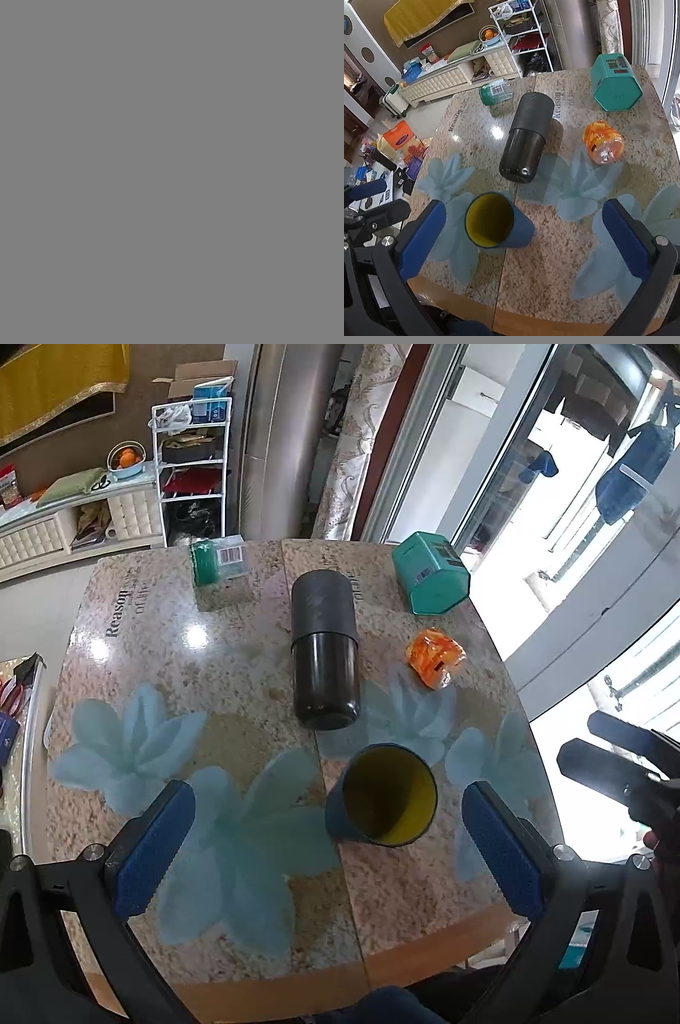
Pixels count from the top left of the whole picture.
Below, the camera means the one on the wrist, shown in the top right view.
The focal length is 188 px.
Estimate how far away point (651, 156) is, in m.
0.301
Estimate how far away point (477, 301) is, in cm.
25.4
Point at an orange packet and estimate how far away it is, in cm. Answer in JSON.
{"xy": [602, 142], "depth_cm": 28.4}
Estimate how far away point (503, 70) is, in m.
1.762
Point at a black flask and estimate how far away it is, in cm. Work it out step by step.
Position in the image: (525, 139)
Endpoints: (508, 131), (545, 143)
Apparent size = √((545 − 508)² + (143 − 131)²) = 39 px
Physical size ≈ 7.2 cm
Depth = focal length × physical size / apparent size = 188 × 7.2 / 39 = 34.7 cm
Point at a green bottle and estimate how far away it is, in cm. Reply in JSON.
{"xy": [494, 92], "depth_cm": 48.0}
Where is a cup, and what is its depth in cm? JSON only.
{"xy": [496, 221], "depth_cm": 28.4}
